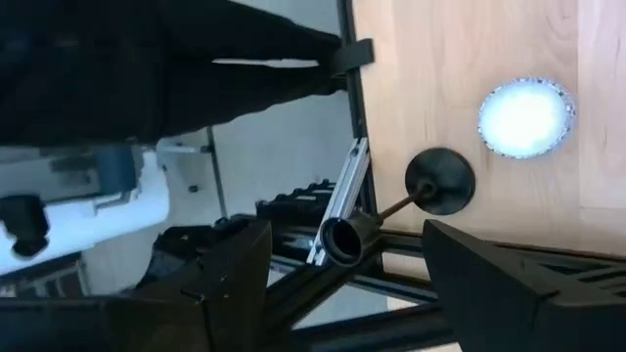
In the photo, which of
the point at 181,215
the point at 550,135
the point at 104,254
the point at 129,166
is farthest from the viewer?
the point at 104,254

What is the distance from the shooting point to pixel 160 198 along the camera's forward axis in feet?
8.425

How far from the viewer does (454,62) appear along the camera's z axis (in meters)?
0.283

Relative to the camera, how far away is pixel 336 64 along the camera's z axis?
0.357 metres

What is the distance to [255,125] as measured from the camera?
5.590ft

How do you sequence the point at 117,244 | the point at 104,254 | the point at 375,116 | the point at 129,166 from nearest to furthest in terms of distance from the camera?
1. the point at 375,116
2. the point at 129,166
3. the point at 117,244
4. the point at 104,254

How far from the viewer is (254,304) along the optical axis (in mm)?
87

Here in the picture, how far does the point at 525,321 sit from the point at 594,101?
247 mm

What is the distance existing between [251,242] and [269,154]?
63.54 inches

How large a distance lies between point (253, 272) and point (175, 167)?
2.579 m

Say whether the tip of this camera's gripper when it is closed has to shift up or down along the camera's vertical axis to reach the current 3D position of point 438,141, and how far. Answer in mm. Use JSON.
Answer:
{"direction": "up", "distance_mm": 53}

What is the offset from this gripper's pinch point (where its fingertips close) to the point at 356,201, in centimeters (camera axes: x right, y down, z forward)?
(4.1, 1.2, 28.0)

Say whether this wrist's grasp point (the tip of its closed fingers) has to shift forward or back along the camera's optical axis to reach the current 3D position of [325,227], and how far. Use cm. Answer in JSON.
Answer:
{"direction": "forward", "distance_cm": 9.4}

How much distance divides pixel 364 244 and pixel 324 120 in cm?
122.9

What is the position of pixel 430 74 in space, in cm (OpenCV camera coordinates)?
(11.0, -9.7, 29.9)

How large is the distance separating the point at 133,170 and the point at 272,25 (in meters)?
1.523

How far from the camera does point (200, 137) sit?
209.2 centimetres

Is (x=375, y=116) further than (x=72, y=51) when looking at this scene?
No

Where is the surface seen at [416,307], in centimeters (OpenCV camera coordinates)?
(6.9, 8.9, 21.4)

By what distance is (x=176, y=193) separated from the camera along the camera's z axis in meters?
2.558

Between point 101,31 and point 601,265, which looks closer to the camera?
point 601,265

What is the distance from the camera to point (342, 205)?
0.338 meters

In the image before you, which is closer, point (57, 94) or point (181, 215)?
point (57, 94)

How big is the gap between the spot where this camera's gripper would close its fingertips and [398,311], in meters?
0.134

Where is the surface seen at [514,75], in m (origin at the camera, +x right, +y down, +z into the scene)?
(0.163, -0.082, 0.255)

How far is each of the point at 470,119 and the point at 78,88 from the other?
58.6 centimetres

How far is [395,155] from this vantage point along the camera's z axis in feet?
1.119
